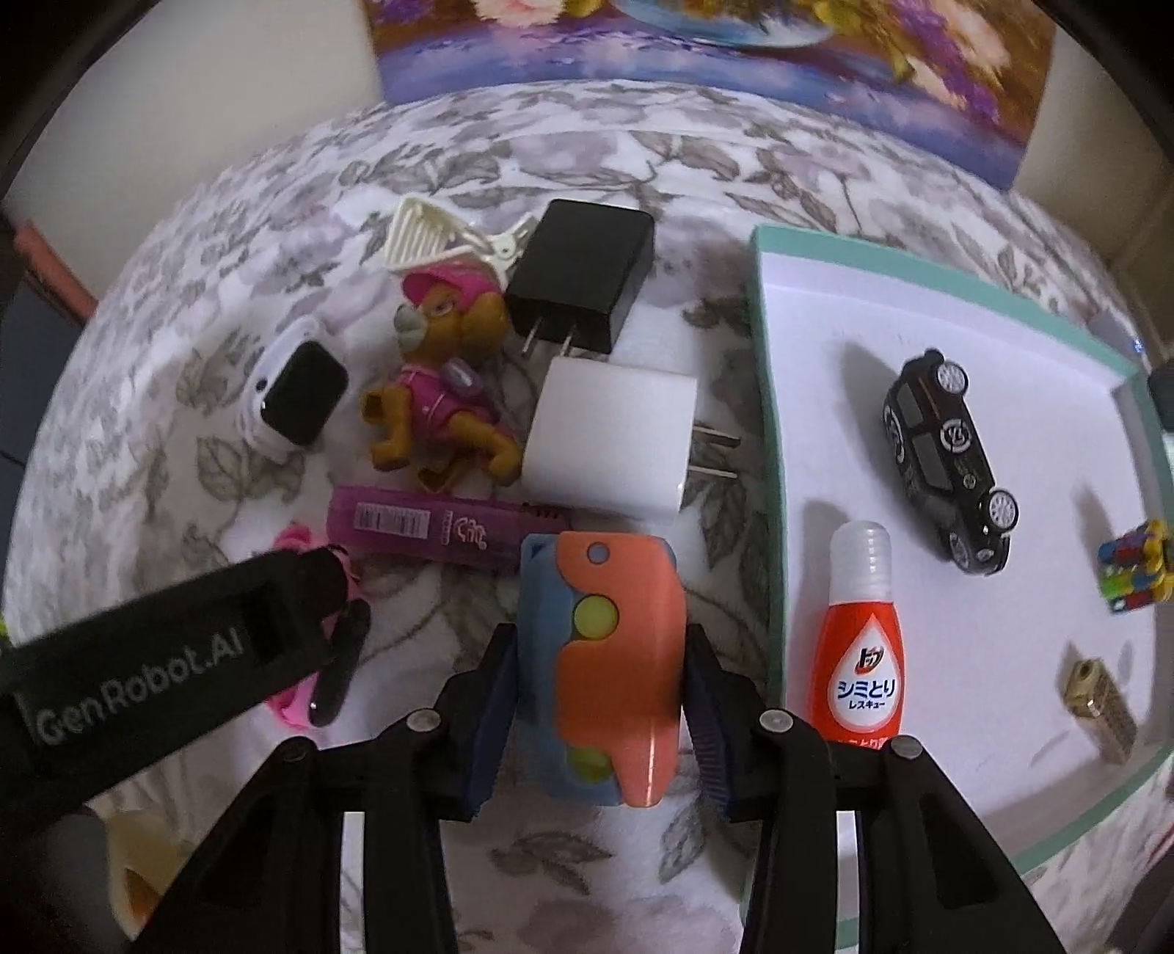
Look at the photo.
Input: Can I get the width of the blue-and-orange toy seen at column 601, row 601? Reply in plain English.
Output: 3.8cm, roughly.
Input: How far apart are the black toy car seen at column 931, row 432 and the small red-labelled bottle seen at column 858, row 677 in real space, point to point? Reply in plain English.
Output: Somewhere around 7.5cm.
